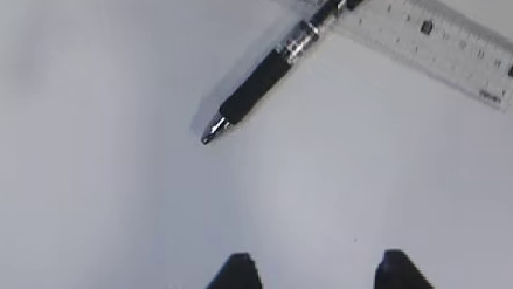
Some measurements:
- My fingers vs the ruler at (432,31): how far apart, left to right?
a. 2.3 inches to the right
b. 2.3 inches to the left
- a
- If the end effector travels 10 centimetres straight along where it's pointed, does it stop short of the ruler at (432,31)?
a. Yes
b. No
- a
